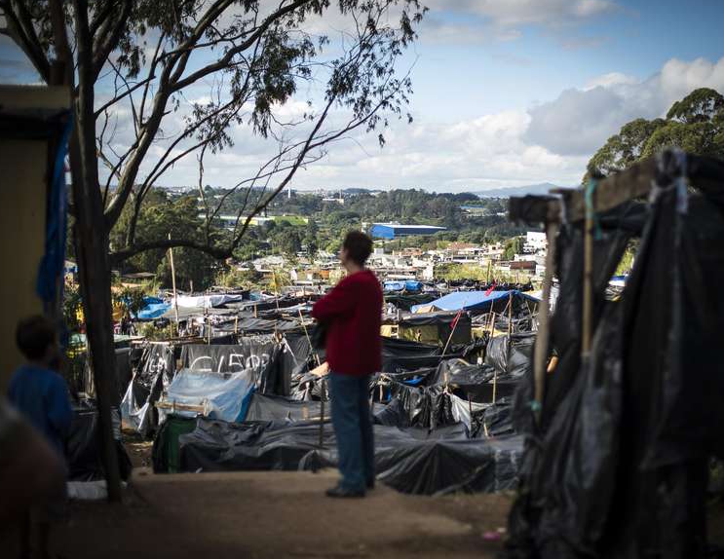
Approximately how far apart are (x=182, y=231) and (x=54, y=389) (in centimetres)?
6109

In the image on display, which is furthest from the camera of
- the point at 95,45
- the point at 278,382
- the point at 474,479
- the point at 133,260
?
the point at 133,260

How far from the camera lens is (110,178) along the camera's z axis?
18133 millimetres

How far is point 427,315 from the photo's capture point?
1304 inches

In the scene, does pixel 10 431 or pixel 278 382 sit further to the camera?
pixel 278 382

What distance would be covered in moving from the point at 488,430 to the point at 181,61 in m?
9.74

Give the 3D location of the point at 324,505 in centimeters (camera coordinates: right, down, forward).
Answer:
(-26, 158, 598)

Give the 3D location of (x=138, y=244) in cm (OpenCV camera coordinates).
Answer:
(-450, -70, 1725)

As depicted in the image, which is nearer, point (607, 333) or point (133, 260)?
point (607, 333)

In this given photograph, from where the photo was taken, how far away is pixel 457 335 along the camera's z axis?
1352 inches

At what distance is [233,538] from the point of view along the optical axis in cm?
534

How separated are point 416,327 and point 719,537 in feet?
90.4

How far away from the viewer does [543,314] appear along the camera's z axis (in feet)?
18.4

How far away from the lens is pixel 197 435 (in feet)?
39.5

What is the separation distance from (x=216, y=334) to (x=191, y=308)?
1104 centimetres

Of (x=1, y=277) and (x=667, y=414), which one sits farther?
(x=1, y=277)

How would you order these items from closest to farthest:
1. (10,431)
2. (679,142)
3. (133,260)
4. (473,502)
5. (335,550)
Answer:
(10,431)
(335,550)
(473,502)
(679,142)
(133,260)

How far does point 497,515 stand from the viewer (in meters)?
6.00

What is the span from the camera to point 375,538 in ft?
17.3

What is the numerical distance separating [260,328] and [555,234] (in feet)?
86.9

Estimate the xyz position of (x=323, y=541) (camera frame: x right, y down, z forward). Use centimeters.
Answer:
(-23, 160, 520)

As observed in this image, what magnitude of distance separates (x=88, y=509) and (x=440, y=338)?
28.4 m

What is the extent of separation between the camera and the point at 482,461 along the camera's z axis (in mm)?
10744
